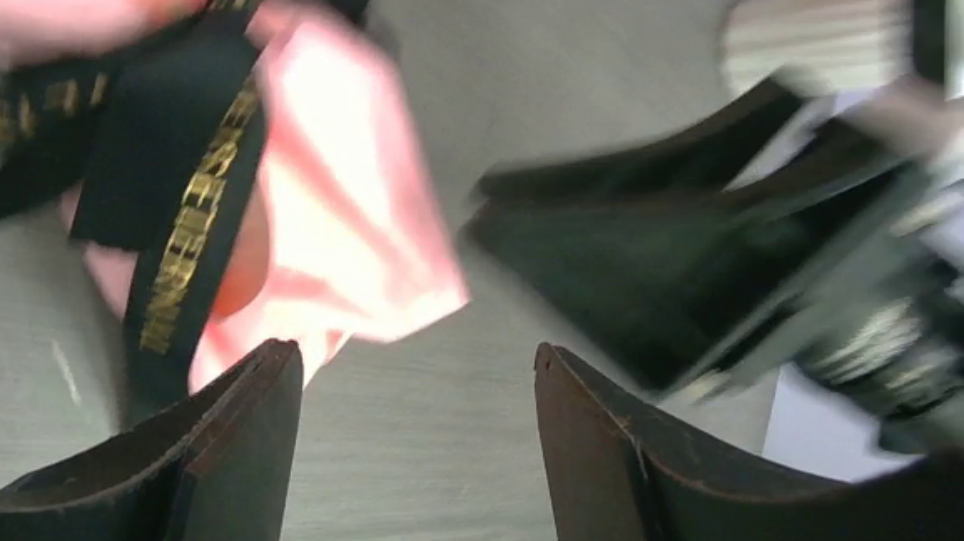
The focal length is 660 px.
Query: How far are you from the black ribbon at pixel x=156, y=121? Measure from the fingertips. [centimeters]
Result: I estimate 8.6 centimeters.
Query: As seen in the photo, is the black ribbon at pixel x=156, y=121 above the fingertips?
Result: Yes.
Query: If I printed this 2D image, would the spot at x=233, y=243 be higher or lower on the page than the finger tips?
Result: The spot at x=233, y=243 is higher in the 2D image.
